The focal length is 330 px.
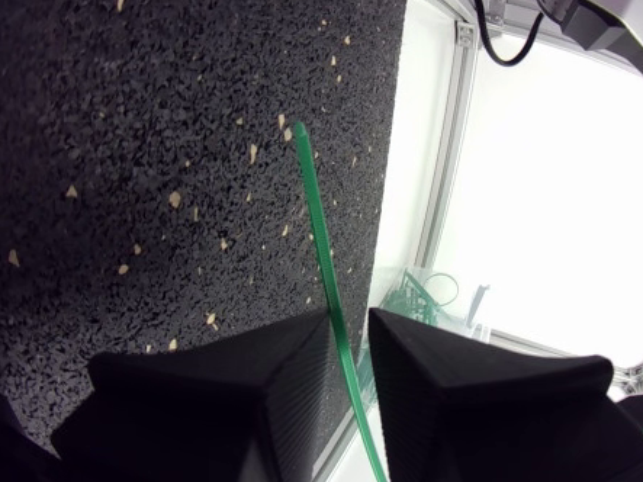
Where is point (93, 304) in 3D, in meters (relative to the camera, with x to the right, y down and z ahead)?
(-0.067, 0.019, 0.078)

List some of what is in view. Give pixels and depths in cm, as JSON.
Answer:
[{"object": "bin", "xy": [411, 296], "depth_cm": 52.5}]

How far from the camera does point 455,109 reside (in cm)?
53.0

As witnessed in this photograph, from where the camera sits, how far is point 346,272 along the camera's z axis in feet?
0.878

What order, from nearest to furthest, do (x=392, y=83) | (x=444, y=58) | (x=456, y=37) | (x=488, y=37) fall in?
(x=488, y=37)
(x=392, y=83)
(x=444, y=58)
(x=456, y=37)

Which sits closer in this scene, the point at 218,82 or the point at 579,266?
the point at 218,82

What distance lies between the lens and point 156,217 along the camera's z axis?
0.092 m

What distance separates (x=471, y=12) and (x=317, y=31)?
34.8 centimetres

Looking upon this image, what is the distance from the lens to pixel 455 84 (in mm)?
503

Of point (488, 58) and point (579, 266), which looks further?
point (579, 266)

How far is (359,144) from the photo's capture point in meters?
0.211

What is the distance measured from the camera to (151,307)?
0.328ft

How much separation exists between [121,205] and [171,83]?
0.121 feet

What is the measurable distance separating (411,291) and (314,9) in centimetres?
48.2

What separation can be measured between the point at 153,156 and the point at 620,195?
2.421ft

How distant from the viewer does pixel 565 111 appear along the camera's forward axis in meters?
0.452

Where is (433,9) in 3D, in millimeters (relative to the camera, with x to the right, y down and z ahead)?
(125, -273, 301)

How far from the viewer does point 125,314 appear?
0.297 feet
